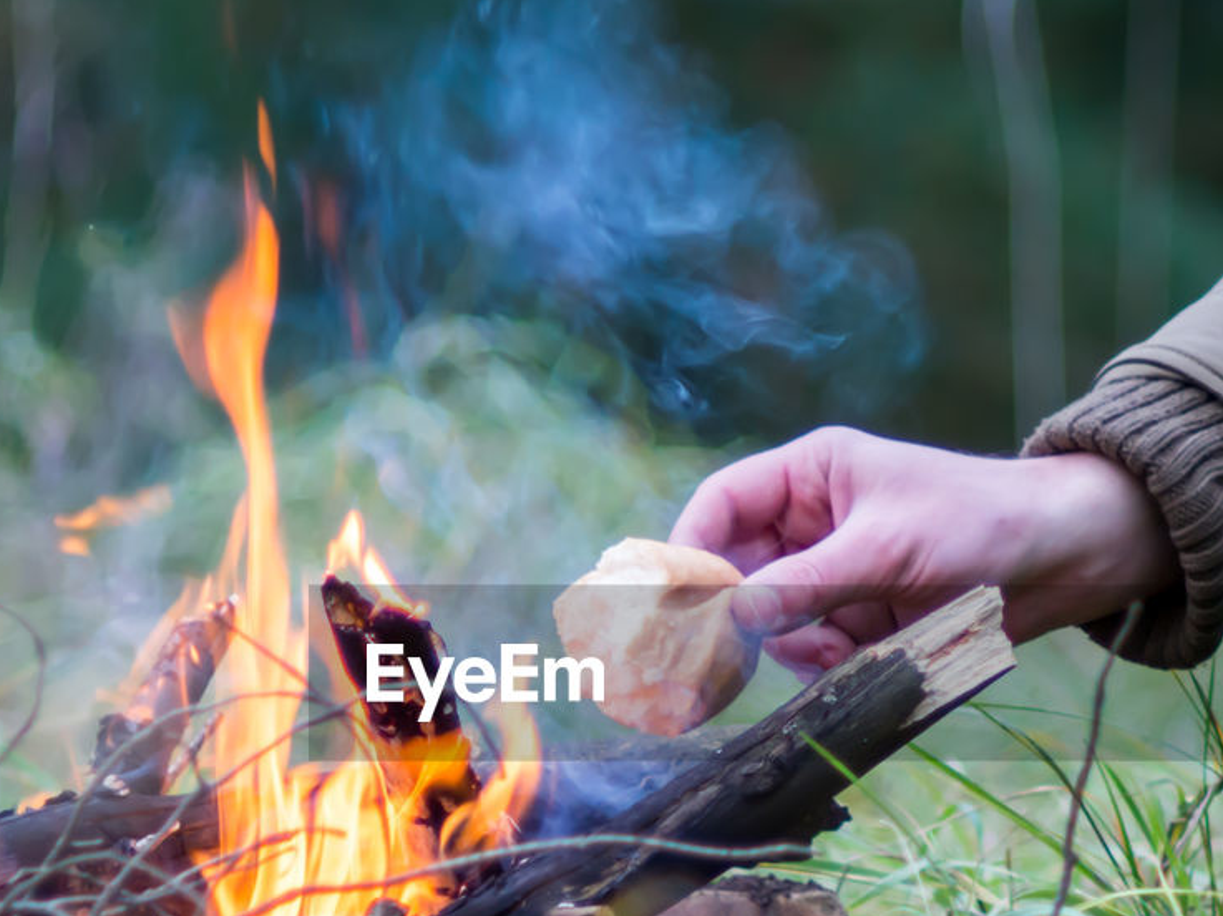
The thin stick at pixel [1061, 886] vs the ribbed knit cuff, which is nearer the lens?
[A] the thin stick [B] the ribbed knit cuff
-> [A]
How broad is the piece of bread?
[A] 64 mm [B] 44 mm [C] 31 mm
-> [A]
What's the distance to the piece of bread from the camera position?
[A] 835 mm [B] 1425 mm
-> [A]
